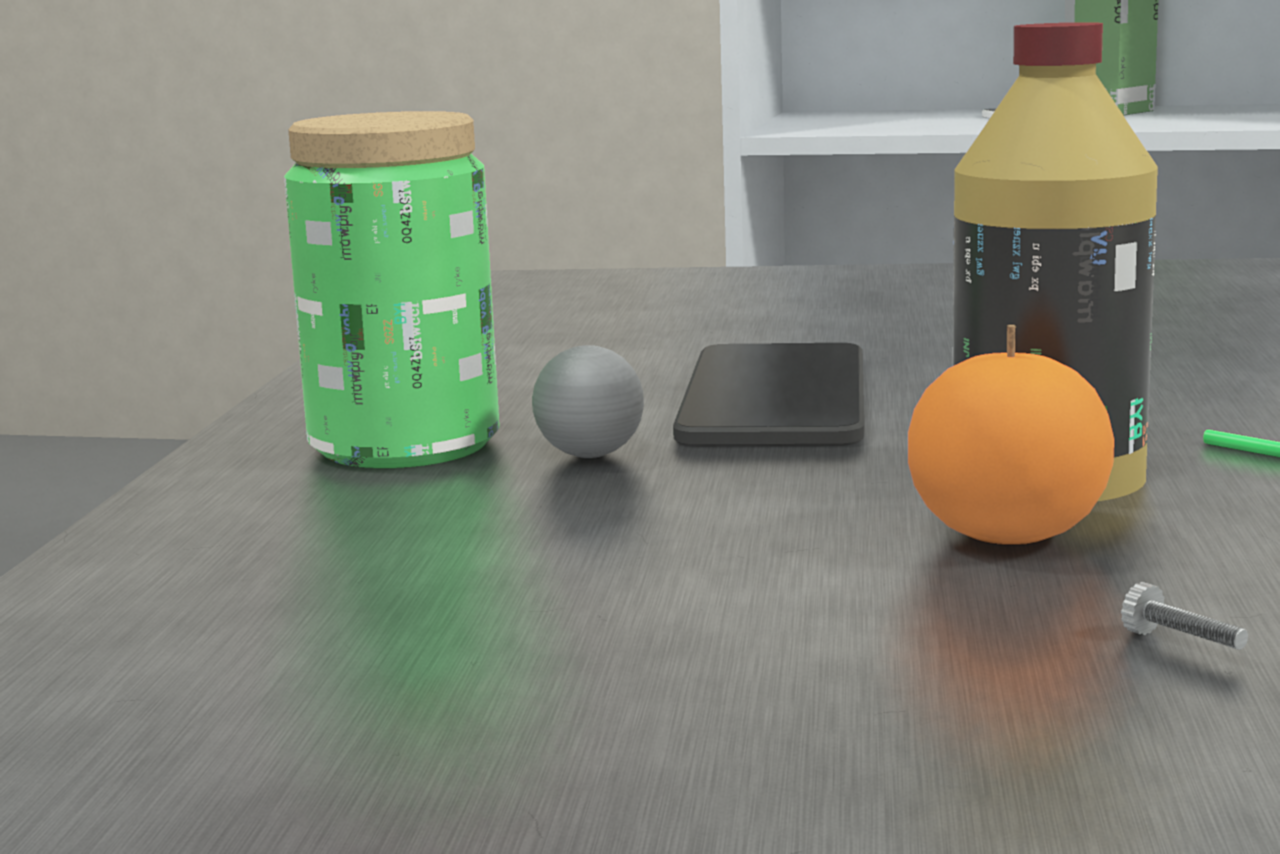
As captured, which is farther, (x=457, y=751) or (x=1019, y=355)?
(x=1019, y=355)

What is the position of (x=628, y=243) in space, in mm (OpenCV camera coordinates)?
(-26, -417, 4043)

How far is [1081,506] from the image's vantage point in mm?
562

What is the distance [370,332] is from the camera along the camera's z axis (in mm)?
677

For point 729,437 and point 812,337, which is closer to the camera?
point 729,437

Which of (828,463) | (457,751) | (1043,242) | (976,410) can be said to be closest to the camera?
(457,751)

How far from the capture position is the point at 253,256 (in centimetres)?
426.3

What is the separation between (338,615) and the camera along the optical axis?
540 mm

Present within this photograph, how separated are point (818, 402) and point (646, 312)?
25.9cm

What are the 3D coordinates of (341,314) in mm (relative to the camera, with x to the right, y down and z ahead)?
(-114, -43, 678)

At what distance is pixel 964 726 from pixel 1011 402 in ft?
0.46

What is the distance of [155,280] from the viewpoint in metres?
4.34

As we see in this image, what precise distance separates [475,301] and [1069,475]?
25.2cm

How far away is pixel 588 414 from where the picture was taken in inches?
26.64

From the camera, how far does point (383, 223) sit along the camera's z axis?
667 mm

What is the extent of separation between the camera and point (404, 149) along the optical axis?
26.17 inches

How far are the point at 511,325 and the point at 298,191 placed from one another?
0.961ft
